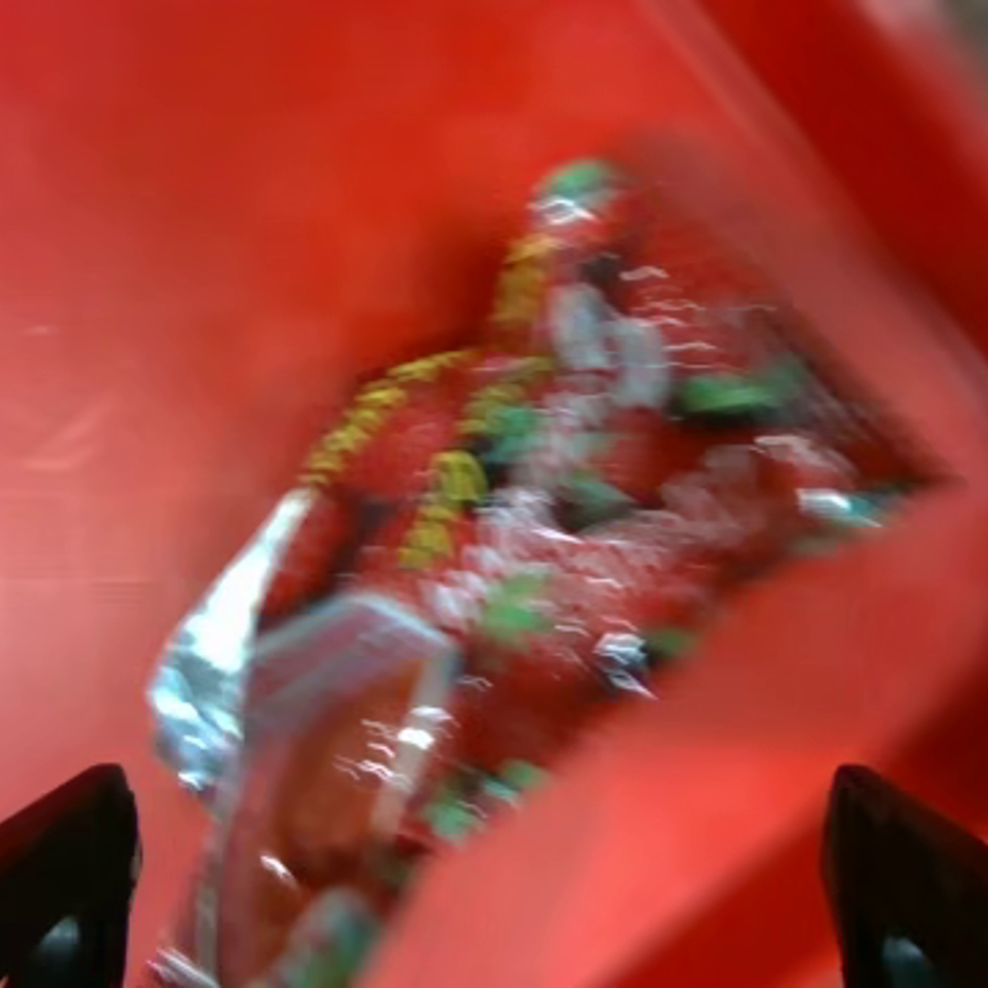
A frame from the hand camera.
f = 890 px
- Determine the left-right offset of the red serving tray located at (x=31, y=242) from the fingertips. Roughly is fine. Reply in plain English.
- The arm's lateral step to align the jaws with the red serving tray located at (x=31, y=242) is 6cm to the left.
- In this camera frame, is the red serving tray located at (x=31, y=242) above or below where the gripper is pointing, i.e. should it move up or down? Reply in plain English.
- Per the wrist feed, pointing the jaws at the red serving tray located at (x=31, y=242) needs a move up.
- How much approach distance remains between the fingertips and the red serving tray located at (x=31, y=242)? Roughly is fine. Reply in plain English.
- To be level with the red serving tray located at (x=31, y=242), the gripper must still advance 5cm.
